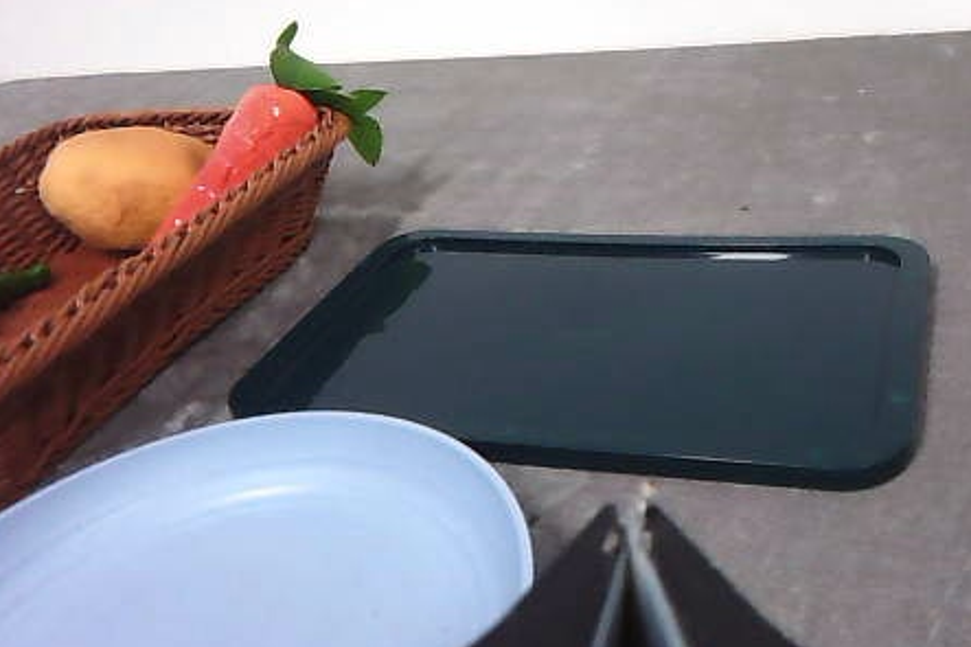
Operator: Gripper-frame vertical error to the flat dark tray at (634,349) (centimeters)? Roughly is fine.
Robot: In the tool frame, the vertical correction needed to align with the flat dark tray at (634,349) is 7 cm down.
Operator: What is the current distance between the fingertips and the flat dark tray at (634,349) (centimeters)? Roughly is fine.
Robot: The fingertips are 26 cm from the flat dark tray at (634,349).
